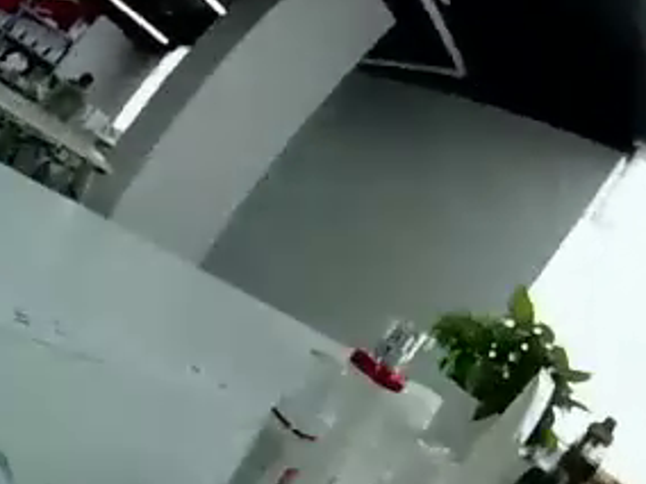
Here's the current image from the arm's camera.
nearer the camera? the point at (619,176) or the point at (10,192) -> the point at (10,192)
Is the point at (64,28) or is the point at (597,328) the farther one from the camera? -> the point at (64,28)
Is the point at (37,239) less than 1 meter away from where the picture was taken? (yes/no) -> yes
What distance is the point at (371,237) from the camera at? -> about 3.1 meters
